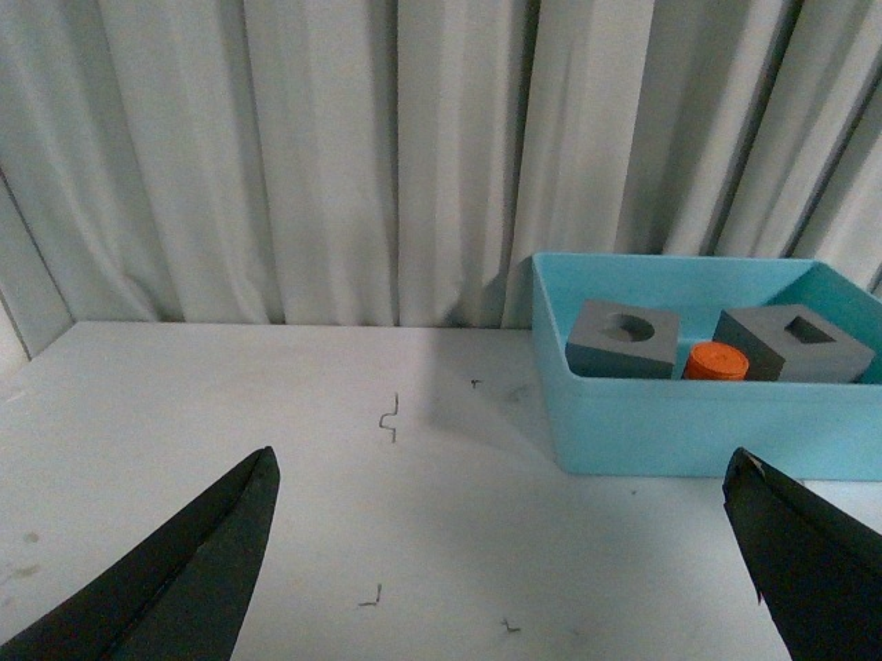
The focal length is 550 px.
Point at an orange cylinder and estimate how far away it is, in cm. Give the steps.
Location: (714, 361)
Endpoints: (688, 360), (749, 362)
Size in the image = sqrt((749 - 688)**2 + (362 - 360)**2) = 61 px
Physical size ~ 5.1 cm
Distance = focal length * physical size / size in the image = 550 * 5.1 / 61 = 46.0 cm
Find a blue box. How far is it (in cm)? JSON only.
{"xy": [613, 426], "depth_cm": 42.2}
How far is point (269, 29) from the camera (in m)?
0.46
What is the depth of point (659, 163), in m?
0.56
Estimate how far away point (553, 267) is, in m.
0.60
